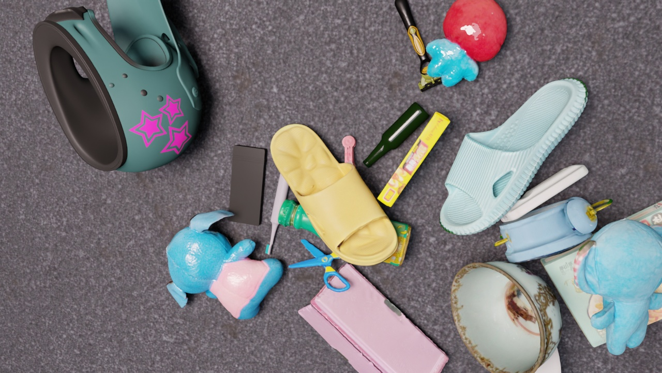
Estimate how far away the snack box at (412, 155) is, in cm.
71.4
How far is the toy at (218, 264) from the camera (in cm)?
81.3
